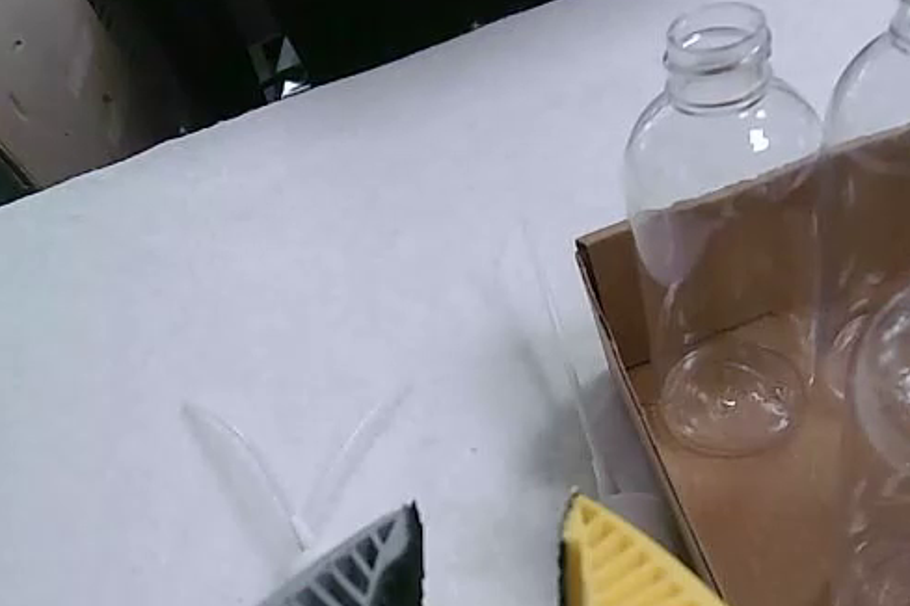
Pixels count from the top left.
Prompt: Planning a pinch grasp: is the bottle at x=724, y=253 narrower than the 0.67 in finger gap? Format: JSON
Response: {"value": false}

Prompt: Estimate the real-world distance between the cardboard box at x=758, y=530 and the bottle at x=724, y=253. Give it in inches. A rough figure will do. Format: JSON
Response: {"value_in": 3}

